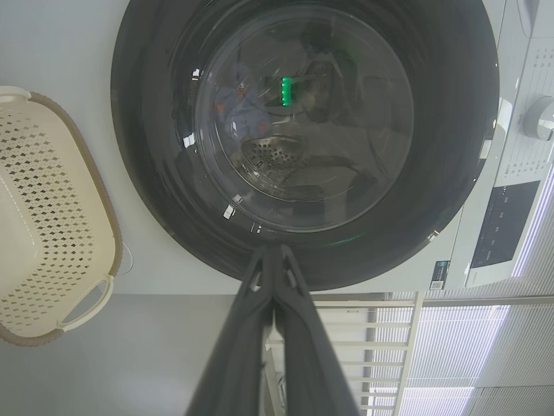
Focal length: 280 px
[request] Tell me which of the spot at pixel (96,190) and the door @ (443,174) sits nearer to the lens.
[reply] door @ (443,174)
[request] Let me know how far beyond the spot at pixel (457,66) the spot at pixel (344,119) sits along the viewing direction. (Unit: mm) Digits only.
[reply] 81
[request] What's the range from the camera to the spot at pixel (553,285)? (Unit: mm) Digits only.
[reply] 628
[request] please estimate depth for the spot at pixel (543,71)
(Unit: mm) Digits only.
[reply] 312
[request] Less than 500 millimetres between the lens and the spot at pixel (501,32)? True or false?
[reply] True
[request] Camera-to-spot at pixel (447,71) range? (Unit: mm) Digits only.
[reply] 291
